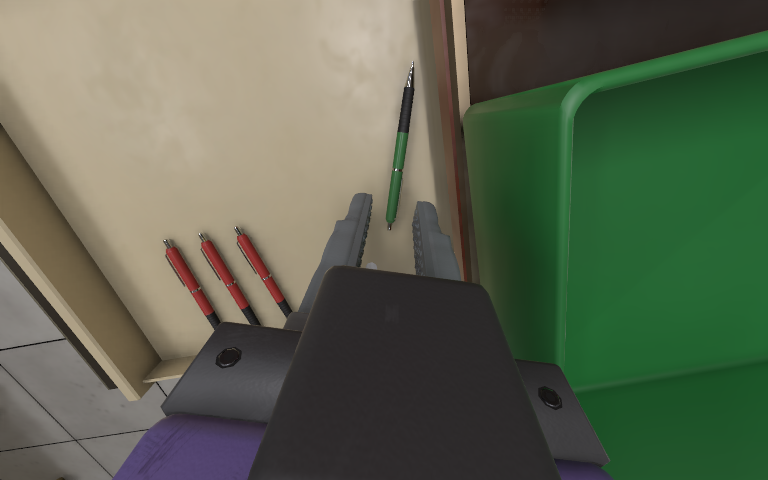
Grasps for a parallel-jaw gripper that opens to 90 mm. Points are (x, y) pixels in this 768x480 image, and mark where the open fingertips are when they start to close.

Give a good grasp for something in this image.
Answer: [[381, 153], [416, 157]]

